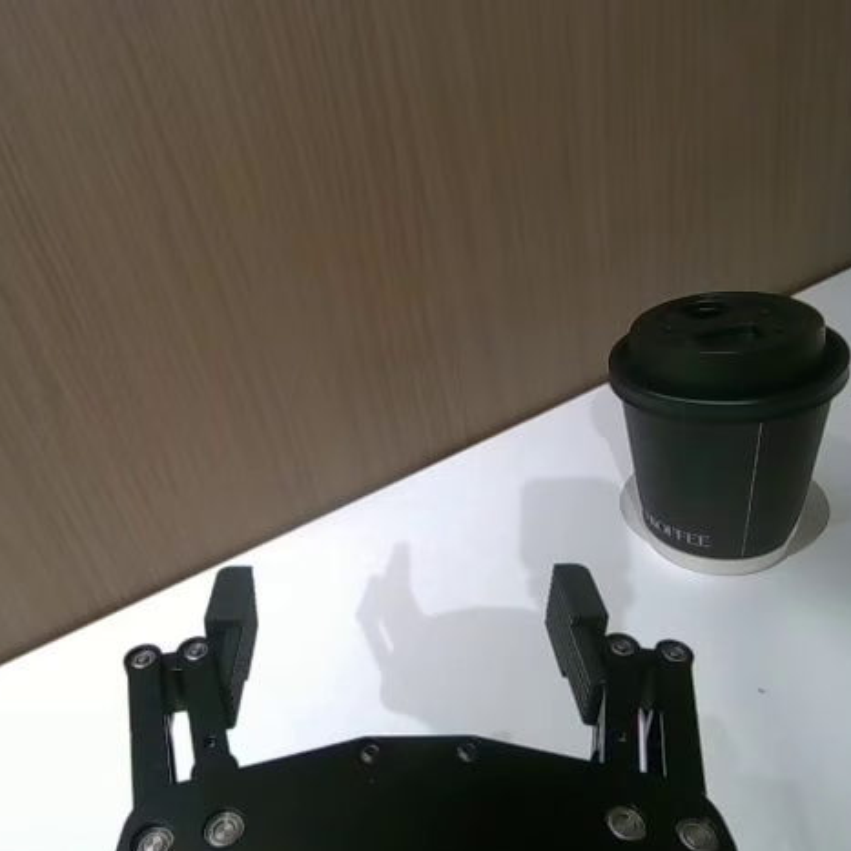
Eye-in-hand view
1. Give me a length estimate for the cup. (Unit: mm) Return JSON.
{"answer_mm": 116}
2. How far is the cup from where the picture was taken? (Unit: mm) Return JSON.
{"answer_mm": 269}
